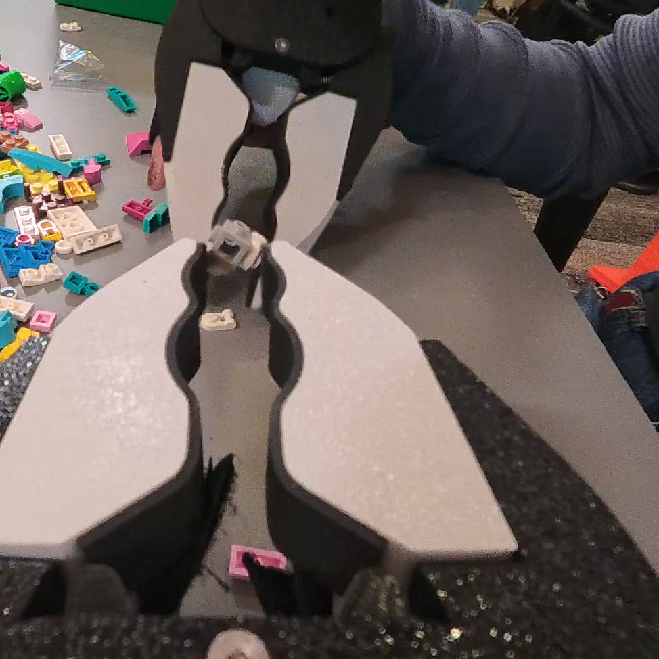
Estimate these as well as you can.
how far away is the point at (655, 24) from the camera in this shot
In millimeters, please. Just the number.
367
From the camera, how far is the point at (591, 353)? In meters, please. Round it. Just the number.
0.28
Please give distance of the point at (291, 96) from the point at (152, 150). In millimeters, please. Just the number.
122
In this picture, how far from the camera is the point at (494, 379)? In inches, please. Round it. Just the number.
10
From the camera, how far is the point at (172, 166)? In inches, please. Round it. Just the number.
8
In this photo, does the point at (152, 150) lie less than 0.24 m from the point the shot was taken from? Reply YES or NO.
NO.
